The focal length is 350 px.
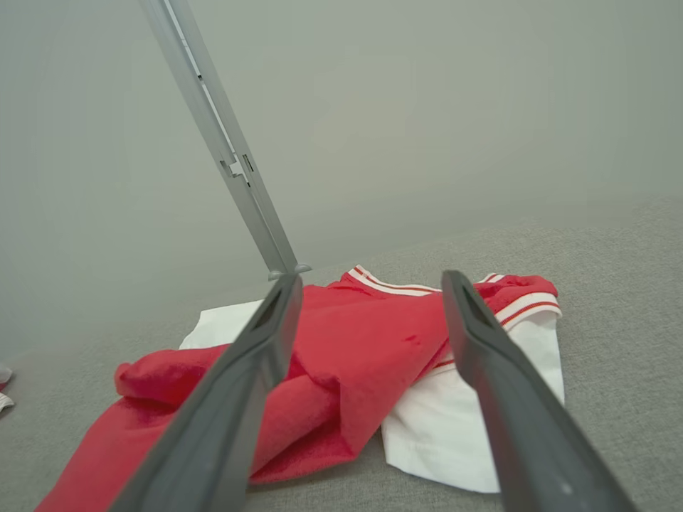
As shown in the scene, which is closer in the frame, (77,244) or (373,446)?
(373,446)

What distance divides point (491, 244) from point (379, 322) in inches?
8.08

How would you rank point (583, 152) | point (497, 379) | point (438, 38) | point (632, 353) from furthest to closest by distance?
point (583, 152) > point (438, 38) > point (632, 353) > point (497, 379)

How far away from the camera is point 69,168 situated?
740 millimetres

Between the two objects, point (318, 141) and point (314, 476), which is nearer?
point (314, 476)

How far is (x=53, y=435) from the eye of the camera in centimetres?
33.1

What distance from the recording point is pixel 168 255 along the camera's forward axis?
32.27 inches

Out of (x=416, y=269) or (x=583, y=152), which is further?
(x=583, y=152)

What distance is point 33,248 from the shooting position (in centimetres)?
83.5

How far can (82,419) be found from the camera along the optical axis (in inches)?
13.29

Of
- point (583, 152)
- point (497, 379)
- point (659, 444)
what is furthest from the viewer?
point (583, 152)

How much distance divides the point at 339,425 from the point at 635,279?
26.5cm

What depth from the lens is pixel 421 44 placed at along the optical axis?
58.9cm

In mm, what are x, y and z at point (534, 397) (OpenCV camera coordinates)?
(37, 27, 65)

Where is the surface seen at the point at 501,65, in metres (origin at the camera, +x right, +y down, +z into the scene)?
(0.279, -0.333, 0.592)

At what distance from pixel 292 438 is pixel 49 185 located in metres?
0.853

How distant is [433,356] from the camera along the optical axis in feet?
0.775

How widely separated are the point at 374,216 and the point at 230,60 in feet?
1.290

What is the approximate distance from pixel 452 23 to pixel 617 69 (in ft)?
0.995

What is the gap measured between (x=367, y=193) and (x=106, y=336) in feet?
1.639

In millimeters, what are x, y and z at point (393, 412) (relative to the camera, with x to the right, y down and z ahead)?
(33, 101, 224)

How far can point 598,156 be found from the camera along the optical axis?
64.4cm

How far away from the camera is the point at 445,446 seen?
0.640 ft
